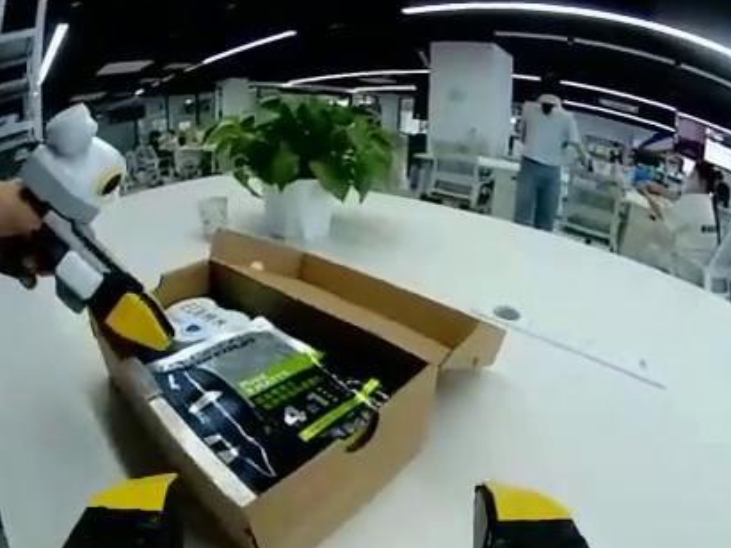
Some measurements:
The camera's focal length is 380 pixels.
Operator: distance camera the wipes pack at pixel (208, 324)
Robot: About 31.4cm.
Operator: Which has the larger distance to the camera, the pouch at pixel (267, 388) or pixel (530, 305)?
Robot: Pixel (530, 305) is farther.
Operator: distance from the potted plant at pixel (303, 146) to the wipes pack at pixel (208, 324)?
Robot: About 44.3cm.
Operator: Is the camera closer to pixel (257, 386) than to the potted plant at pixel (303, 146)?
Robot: yes
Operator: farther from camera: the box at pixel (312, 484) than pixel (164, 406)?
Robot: no
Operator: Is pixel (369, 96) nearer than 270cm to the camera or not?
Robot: no
